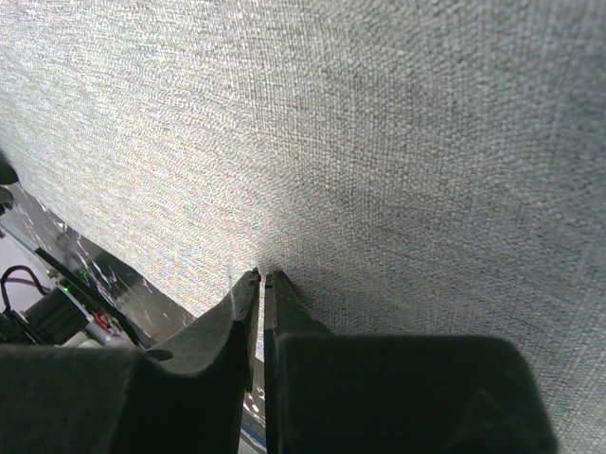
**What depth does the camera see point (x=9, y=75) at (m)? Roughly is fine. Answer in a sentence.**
It's roughly 0.19 metres from the lens.

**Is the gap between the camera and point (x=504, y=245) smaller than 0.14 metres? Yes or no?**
yes

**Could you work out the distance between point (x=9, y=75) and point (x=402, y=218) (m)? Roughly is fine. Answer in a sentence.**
They're about 0.20 metres apart.

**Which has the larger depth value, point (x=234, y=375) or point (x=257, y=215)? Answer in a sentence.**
Point (x=257, y=215), it's more distant.

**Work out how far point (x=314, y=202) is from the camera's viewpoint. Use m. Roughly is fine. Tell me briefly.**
Approximately 0.11 metres.

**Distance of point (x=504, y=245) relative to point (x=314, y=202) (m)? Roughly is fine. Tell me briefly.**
Roughly 0.05 metres.

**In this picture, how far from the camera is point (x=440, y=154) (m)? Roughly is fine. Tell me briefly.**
Roughly 0.08 metres from the viewpoint.

